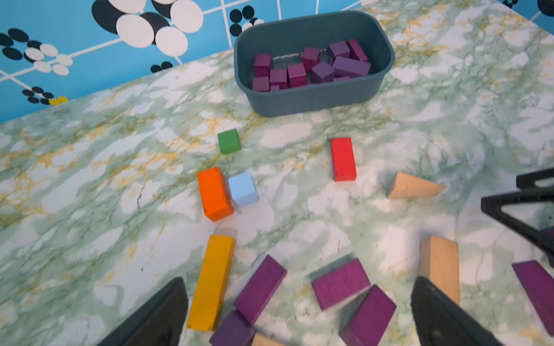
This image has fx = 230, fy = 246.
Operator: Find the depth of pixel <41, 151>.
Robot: Around 414 mm.
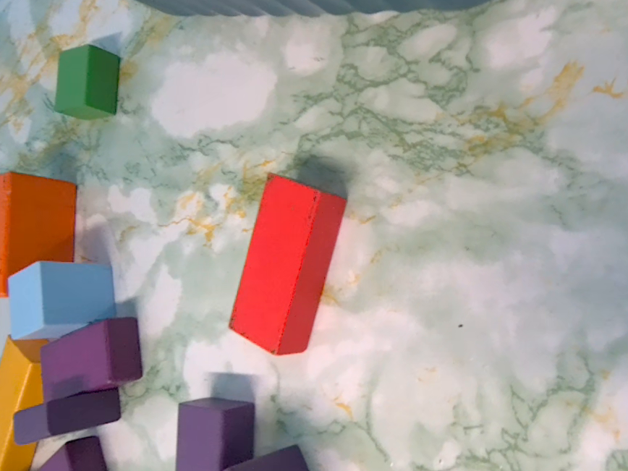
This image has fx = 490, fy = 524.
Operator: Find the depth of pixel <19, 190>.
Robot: Around 307 mm.
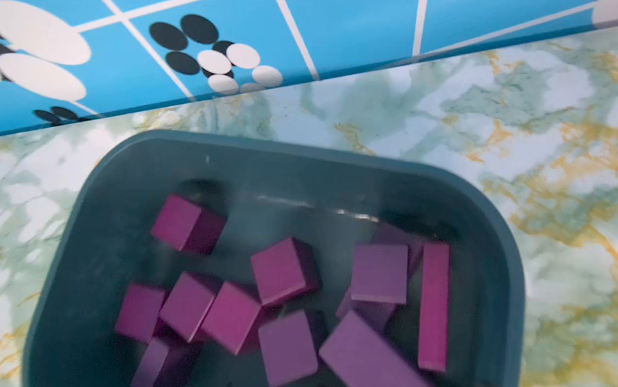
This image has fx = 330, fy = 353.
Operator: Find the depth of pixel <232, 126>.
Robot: Around 272 mm.
